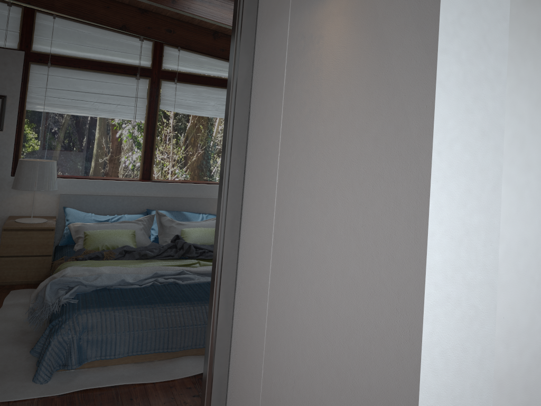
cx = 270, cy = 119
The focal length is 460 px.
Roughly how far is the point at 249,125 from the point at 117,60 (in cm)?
420

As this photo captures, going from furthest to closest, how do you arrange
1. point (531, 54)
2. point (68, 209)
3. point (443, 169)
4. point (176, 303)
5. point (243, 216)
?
point (68, 209)
point (176, 303)
point (531, 54)
point (243, 216)
point (443, 169)

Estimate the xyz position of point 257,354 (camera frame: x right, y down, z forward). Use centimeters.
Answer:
(-4, 62, 121)

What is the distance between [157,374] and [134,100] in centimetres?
323

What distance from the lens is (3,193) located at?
15.2 ft

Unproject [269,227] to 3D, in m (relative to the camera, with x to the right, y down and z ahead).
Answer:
(0.00, 0.29, 1.22)

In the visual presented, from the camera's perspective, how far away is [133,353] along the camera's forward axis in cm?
280

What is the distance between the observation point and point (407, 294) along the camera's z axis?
733 mm

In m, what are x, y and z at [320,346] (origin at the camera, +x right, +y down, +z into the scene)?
(0.10, 0.46, 0.94)

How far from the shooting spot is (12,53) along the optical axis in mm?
4701

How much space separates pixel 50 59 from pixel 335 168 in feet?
15.7

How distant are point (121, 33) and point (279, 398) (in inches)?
189

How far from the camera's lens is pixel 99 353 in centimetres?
272

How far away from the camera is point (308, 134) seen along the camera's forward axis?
3.53 ft

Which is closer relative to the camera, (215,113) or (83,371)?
(83,371)

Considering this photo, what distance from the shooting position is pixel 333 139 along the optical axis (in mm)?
977

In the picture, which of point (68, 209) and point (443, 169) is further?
point (68, 209)

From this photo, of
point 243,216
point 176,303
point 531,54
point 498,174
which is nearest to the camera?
point 498,174

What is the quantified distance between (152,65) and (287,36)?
4436 millimetres

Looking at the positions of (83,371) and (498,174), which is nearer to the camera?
(498,174)

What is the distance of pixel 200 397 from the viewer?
2.53 meters

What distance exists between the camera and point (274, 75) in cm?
128

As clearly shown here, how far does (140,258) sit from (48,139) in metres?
1.91
